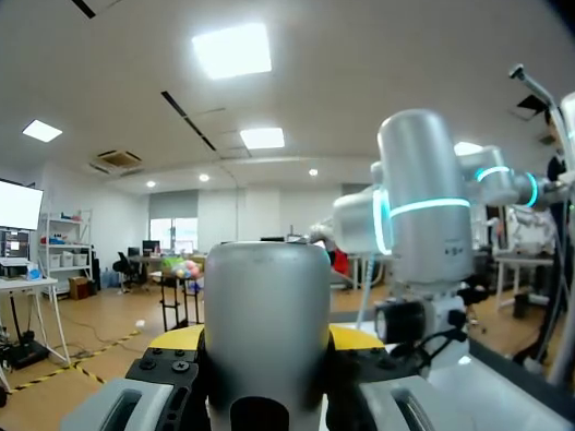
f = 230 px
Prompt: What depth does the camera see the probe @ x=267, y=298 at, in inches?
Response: 2.8 in

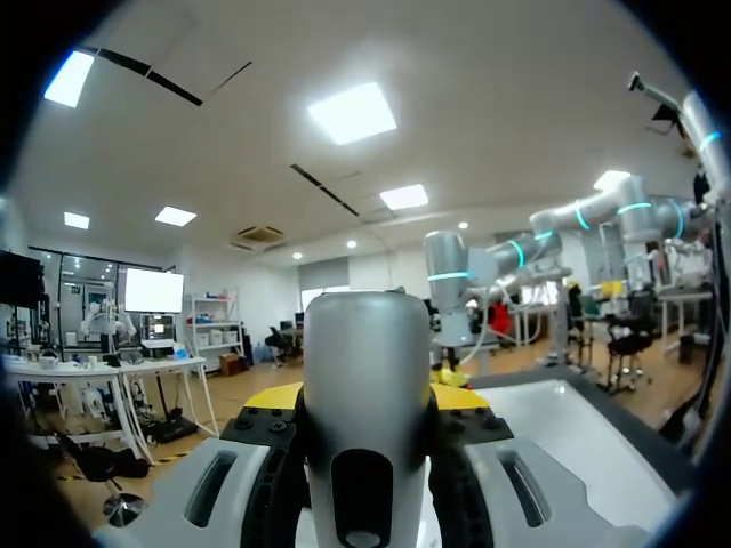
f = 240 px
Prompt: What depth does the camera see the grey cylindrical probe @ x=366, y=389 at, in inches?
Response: 2.8 in

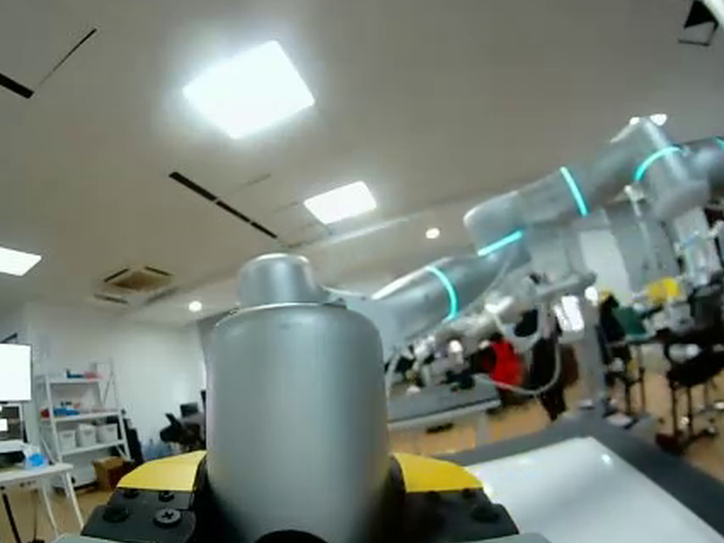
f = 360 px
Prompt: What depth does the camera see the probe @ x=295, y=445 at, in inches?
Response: 2.8 in

